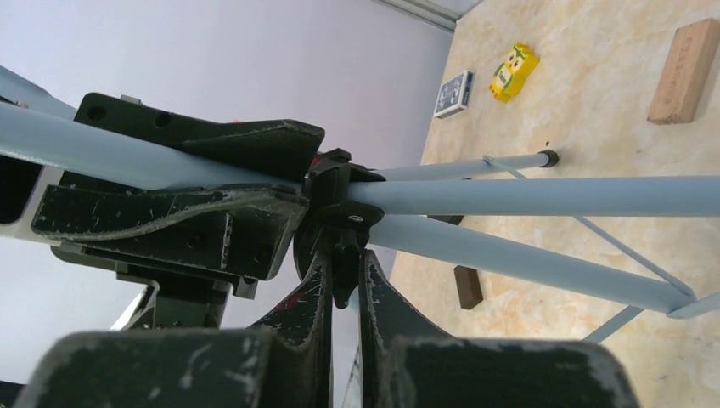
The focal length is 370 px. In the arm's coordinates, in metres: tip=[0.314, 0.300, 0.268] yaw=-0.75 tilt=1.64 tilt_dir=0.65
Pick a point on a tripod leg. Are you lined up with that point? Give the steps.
Tripod leg: pixel (421, 235)
Going straight down, the gripper lands at: (350, 257)
Error right in the picture ~ 0.005 m
Error up in the picture ~ 0.021 m
Picture right, in the arm's axes = (cos(yaw), sin(yaw)) = (cos(-0.75), sin(-0.75)) = (0.732, -0.682)
Picture up, in the arm's axes = (-sin(yaw), cos(yaw)) = (0.682, 0.732)
Move = error right * picture right + error up * picture up = 0.005 * (0.732, -0.682) + 0.021 * (0.682, 0.732) = (0.018, 0.012) m
Target = tip + move = (0.314, 0.300) + (0.018, 0.012) = (0.332, 0.312) m
Length of the move = sqrt(0.018**2 + 0.012**2) = 0.022 m
Lined up (within 0.02 m)? 0.022 >= 0.02, so no
